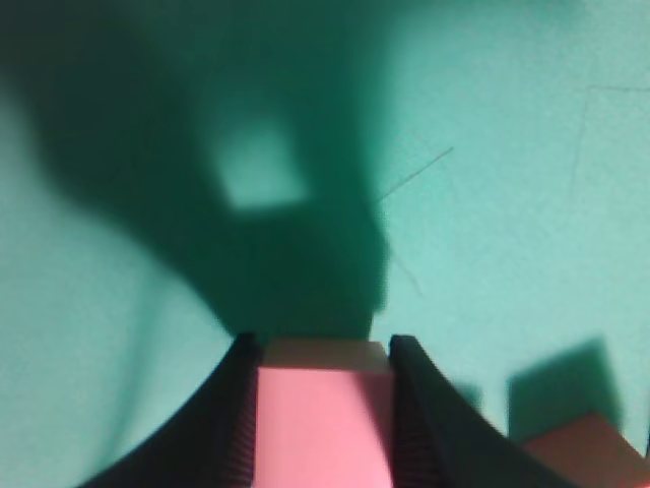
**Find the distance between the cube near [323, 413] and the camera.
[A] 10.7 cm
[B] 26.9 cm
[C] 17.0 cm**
[A]

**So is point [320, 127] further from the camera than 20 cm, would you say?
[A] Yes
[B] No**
[B]

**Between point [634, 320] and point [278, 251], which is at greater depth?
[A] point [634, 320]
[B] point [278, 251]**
[A]

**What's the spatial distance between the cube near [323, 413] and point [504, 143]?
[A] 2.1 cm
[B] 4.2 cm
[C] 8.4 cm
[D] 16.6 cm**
[C]

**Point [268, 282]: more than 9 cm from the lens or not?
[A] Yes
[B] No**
[A]

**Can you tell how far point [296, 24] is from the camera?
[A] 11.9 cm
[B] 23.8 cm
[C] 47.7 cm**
[A]

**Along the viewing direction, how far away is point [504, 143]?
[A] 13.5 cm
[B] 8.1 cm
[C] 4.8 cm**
[A]

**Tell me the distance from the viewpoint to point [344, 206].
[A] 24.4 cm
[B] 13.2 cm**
[B]

